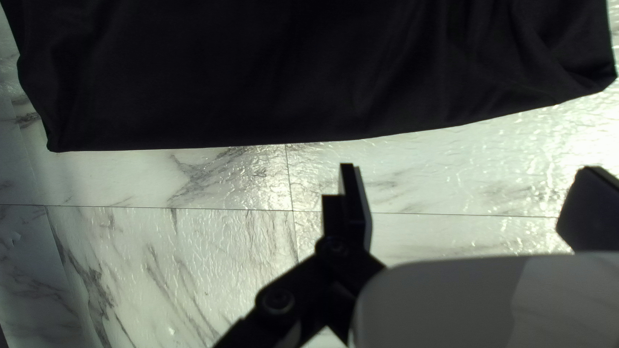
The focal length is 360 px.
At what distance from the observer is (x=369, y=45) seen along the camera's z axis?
0.26m

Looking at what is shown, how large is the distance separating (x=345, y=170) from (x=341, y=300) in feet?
0.16

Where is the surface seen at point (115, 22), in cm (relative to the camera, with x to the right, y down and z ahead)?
(-16.9, -13.2, 31.9)

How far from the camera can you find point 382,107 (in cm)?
27.4

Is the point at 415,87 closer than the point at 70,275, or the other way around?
the point at 415,87

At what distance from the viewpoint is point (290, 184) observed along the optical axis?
0.32 m

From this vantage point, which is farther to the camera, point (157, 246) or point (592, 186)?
point (157, 246)

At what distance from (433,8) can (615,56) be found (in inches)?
4.66

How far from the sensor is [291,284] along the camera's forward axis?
96mm

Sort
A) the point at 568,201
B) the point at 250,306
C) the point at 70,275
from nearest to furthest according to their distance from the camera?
the point at 568,201
the point at 250,306
the point at 70,275

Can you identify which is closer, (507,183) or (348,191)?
(348,191)

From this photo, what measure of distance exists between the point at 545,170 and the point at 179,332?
0.40 m

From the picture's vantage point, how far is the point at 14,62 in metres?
0.37

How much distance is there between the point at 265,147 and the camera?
32.0 cm

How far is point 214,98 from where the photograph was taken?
1.036ft

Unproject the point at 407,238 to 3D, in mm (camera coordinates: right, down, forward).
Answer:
(82, 54, 306)

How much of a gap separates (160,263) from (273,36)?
0.27 m

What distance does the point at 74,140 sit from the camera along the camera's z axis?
1.213 ft

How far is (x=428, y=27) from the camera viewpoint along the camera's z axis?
25.0 centimetres

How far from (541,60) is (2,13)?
0.47 m

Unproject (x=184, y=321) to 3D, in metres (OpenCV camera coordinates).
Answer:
(-0.142, 0.168, 0.409)

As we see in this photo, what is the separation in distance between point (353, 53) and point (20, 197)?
42.2 cm

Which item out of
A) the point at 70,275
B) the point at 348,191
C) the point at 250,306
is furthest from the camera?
the point at 70,275
